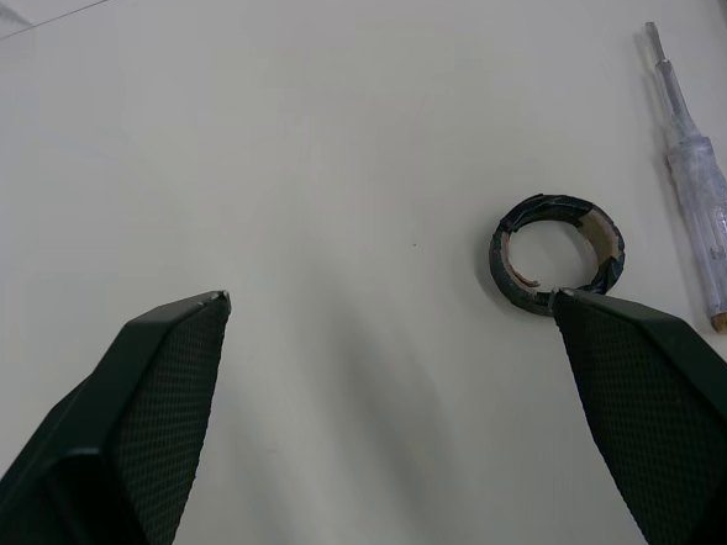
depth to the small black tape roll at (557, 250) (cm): 17
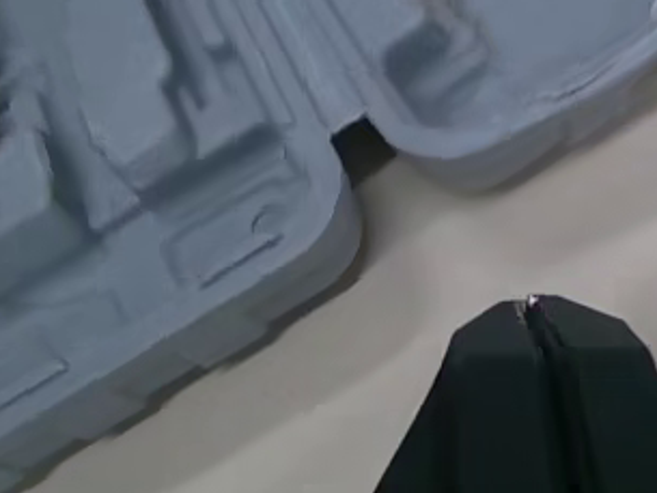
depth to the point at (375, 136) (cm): 17
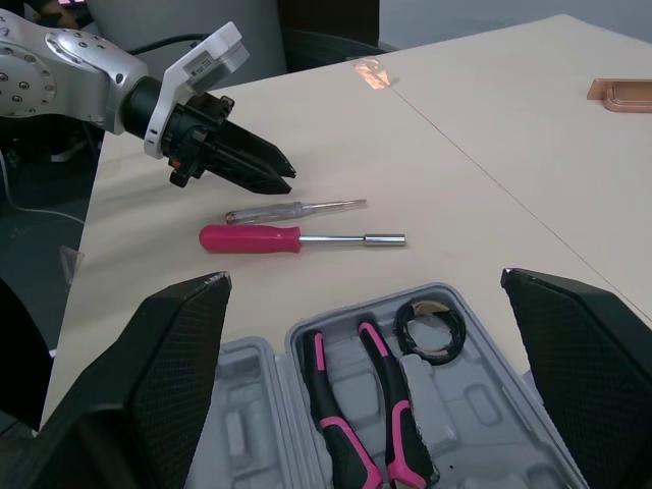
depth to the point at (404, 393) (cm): 23
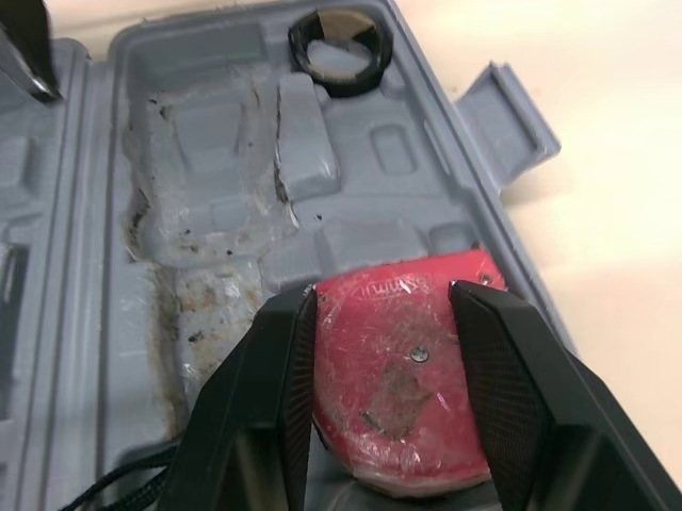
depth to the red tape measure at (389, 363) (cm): 10
